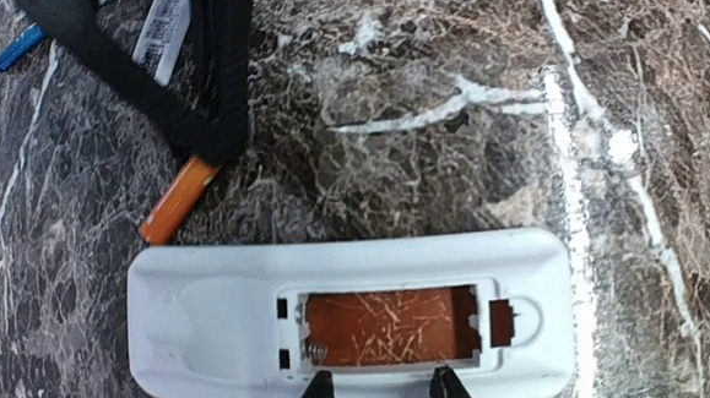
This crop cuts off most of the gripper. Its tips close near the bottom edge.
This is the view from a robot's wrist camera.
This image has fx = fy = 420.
Q1. If the end effector should aim straight at the orange battery at (198, 174), what in-plane move is needed? Round it. Write numbers in words.
A1. Six centimetres to the left and three centimetres up

Q2. how far forward along the approach axis is the orange battery at (198, 174) relative to the finger tips
Round it. Write numbers in words.
A2. Five centimetres

